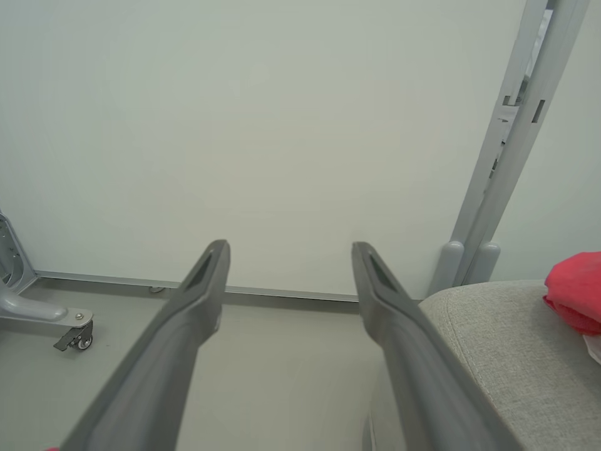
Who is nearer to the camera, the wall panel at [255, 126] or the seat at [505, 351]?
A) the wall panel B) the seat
B)

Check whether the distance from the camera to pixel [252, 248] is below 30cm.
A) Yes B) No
B)

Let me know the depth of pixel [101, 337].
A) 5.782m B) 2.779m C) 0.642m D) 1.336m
C)

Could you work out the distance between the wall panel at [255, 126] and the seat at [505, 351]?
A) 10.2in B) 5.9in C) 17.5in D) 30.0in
C)

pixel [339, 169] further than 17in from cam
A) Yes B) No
A)

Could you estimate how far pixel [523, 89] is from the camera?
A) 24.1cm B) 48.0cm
B)

